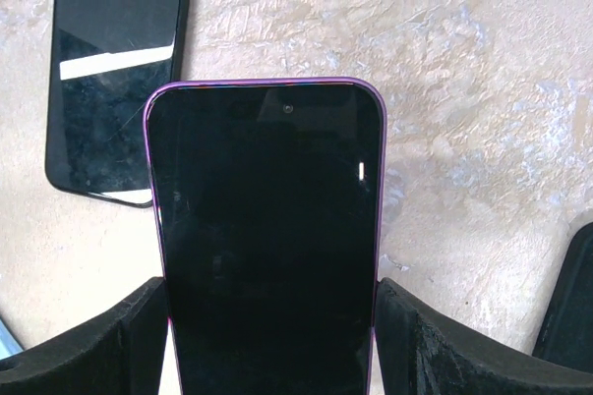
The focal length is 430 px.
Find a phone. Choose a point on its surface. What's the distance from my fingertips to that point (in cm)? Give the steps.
Where the fingertips would meet: at (272, 286), depth: about 15.0 cm
Phone: at (266, 266), depth: about 13.8 cm
Forward = object depth - fingertip depth = 13.8 - 15.0 = -1.2 cm
Right of the fingertips: about -0.2 cm
Down from the fingertips: about -0.8 cm
Straight-line distance = sqrt(forward^2 + right^2 + down^2) = sqrt((-1.2)^2 + (-0.2)^2 + (-0.8)^2) = 1.5 cm
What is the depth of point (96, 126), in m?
0.225
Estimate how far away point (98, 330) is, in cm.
9.5
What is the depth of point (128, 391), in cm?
10.2
